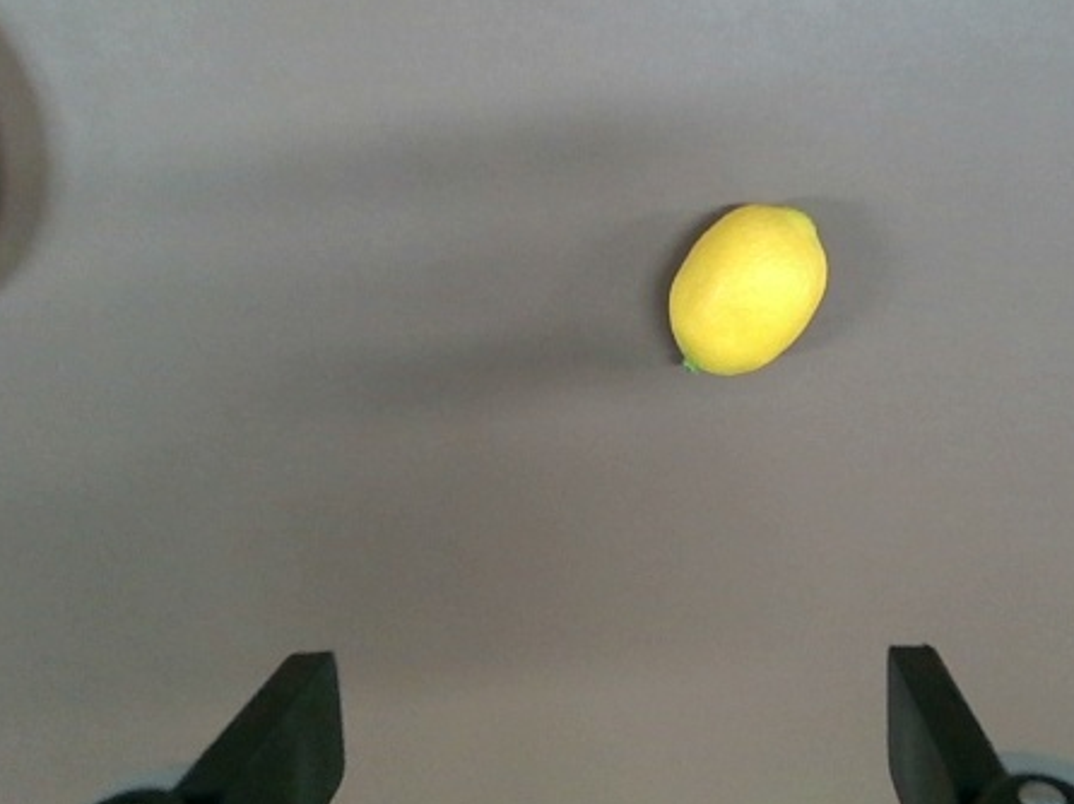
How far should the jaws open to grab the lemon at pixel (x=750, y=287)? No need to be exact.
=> Around 66 millimetres
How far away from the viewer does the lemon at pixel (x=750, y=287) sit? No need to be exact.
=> Around 390 millimetres
